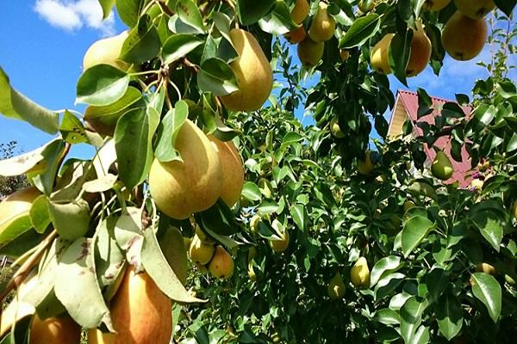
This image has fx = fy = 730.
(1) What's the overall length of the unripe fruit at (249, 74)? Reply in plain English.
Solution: The length of the unripe fruit at (249, 74) is about 8.8 centimetres.
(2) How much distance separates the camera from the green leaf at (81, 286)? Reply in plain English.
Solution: By my estimate, the green leaf at (81, 286) is 64.2 centimetres from the camera.
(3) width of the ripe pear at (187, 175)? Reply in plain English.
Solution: Edge to edge, the ripe pear at (187, 175) spans 7.0 centimetres.
